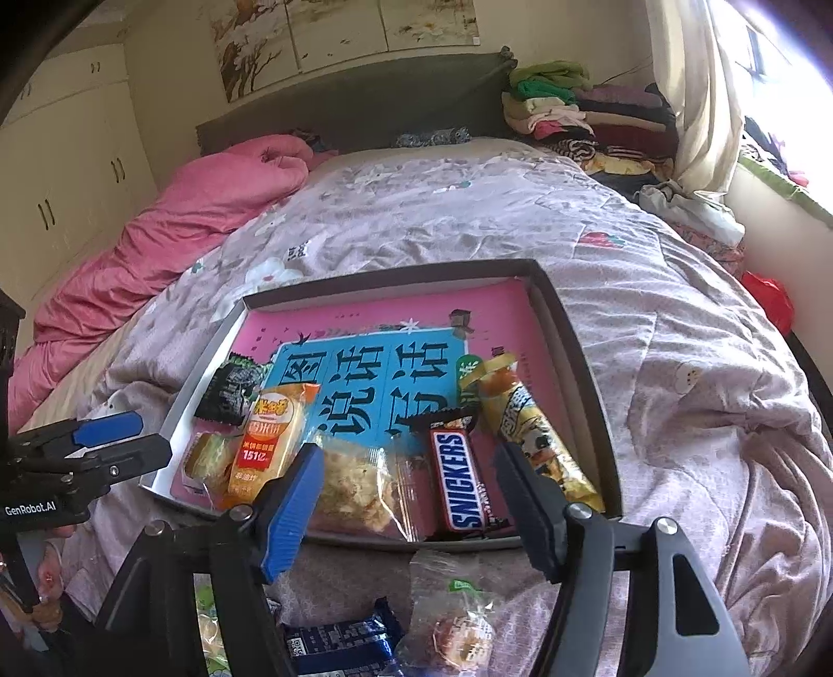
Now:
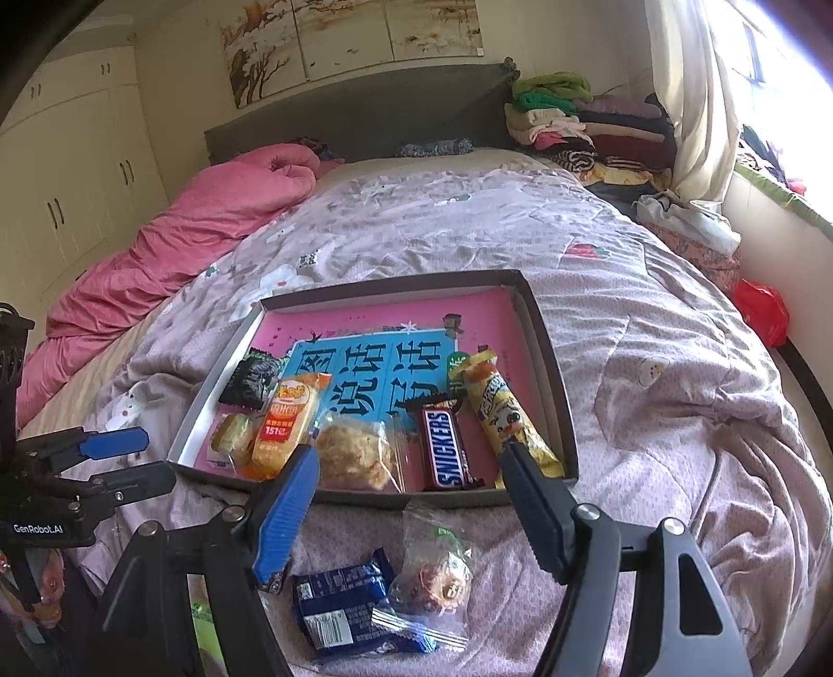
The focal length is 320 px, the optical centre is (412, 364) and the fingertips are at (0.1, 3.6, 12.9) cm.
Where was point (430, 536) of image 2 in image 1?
[443, 587]
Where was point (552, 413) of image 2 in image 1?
[582, 429]
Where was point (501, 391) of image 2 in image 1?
[527, 408]
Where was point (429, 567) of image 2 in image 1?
[444, 628]
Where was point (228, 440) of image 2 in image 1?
[202, 465]
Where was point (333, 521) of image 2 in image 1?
[328, 564]
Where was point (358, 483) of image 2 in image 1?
[353, 524]
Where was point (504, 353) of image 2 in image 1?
[522, 356]
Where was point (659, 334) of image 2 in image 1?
[690, 333]
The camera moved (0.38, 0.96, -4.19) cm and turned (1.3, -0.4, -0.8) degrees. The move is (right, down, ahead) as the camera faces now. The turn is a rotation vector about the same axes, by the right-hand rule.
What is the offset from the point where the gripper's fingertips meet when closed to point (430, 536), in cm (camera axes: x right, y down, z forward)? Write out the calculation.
Same point in image 1: (443, 587)
Lens distortion: too large to triangulate
Estimated depth ≈ 15.6 cm
Right of the camera ≈ 0.9 cm
Down from the camera ≈ 9.3 cm
From the fingertips = (right, down, depth) - fingertips = (0.9, 9.3, 15.6) - (0.1, 3.6, 12.9) = (0.8, 5.7, 2.7) cm
Between the fingers? no
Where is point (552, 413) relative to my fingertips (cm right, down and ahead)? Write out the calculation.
Same point in image 1: (582, 429)
Lens distortion: too large to triangulate
Estimated depth ≈ 20.1 cm
Right of the camera ≈ 9.4 cm
Down from the camera ≈ 3.4 cm
From the fingertips = (right, down, depth) - fingertips = (9.4, 3.4, 20.1) - (0.1, 3.6, 12.9) = (9.3, -0.2, 7.2) cm
Between the fingers? no
